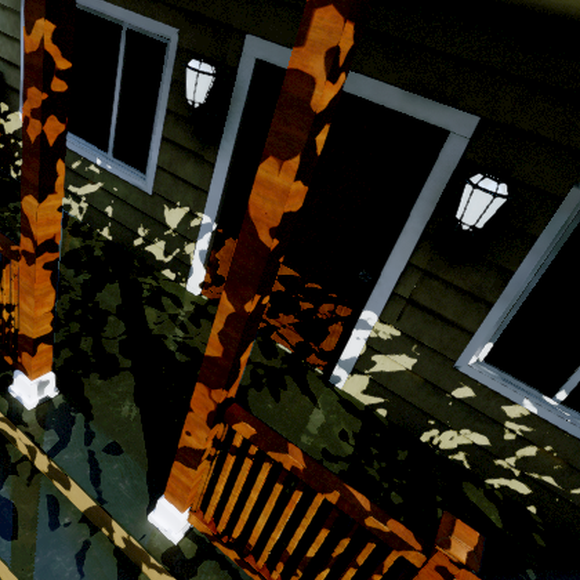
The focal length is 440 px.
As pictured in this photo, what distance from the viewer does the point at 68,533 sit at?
2.28 meters

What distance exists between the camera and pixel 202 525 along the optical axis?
2185 millimetres

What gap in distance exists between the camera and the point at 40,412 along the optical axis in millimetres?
2601

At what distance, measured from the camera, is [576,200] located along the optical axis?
258 cm

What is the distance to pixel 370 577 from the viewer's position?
69.6 inches

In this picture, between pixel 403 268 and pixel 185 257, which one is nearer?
pixel 403 268

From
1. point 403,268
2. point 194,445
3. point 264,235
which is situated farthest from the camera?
point 403,268

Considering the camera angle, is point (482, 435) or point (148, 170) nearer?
point (482, 435)

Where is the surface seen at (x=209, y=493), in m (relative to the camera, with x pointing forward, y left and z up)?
(2.53, 0.47, -1.17)

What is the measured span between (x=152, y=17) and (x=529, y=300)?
3.55 metres

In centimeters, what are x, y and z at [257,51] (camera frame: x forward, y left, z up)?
(319, 24, 172)

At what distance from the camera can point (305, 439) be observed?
3.12 m

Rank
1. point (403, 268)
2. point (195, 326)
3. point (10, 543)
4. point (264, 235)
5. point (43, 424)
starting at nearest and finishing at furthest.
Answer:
point (264, 235) → point (10, 543) → point (43, 424) → point (403, 268) → point (195, 326)

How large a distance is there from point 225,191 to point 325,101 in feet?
8.46

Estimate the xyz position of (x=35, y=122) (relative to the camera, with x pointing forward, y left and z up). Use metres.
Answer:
(1.84, 1.09, 0.72)

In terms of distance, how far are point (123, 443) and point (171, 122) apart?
8.64 ft

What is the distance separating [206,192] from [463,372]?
250 cm

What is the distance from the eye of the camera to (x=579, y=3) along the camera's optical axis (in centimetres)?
199

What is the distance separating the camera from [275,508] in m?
2.59

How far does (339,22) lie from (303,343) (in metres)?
2.93

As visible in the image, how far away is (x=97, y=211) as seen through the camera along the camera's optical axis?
456 cm

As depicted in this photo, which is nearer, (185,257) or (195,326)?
(195,326)

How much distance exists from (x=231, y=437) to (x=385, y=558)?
144cm
